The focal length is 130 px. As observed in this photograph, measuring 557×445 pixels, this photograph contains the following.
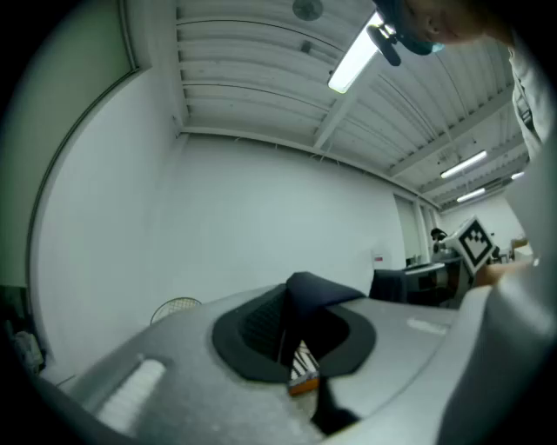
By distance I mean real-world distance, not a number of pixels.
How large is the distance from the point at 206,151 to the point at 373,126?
234.7 cm

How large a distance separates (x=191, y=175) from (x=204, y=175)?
0.495 feet

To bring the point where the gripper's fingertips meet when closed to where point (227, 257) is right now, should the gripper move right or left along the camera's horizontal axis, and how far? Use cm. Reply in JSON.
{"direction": "left", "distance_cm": 56.3}

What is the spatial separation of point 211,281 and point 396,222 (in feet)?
10.82

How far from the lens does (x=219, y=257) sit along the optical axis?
1.24 meters

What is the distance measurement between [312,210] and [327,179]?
0.64 meters

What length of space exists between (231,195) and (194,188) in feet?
1.45

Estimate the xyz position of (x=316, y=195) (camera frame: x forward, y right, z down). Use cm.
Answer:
(176.5, 47.5, -35.4)

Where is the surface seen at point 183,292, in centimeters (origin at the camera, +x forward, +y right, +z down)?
(102.8, -97.9, 70.6)

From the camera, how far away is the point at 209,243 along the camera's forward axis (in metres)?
1.24

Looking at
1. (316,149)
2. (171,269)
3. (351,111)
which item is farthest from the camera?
(316,149)

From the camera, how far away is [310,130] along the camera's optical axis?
1.65m

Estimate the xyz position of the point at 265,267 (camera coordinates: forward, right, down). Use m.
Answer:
(1.345, -0.180, 0.488)

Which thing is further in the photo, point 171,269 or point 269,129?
point 269,129

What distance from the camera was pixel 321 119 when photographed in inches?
57.39

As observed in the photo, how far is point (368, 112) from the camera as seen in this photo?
122.8cm

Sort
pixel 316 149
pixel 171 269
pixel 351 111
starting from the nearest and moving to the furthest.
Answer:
pixel 171 269, pixel 351 111, pixel 316 149

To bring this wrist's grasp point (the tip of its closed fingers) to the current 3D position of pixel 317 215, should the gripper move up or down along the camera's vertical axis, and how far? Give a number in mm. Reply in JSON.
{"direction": "up", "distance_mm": 126}

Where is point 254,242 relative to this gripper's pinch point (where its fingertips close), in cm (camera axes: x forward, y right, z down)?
(126.7, -30.1, 17.7)

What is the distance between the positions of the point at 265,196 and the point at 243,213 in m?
0.34

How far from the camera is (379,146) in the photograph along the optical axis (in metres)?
1.74

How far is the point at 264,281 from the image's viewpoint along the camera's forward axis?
1306 mm

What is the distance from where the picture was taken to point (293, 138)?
167.7 cm

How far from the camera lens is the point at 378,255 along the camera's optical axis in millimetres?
1654

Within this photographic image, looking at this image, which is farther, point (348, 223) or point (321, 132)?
point (348, 223)

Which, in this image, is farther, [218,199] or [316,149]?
[316,149]

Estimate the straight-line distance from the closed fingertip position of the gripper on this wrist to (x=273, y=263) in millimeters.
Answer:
1336
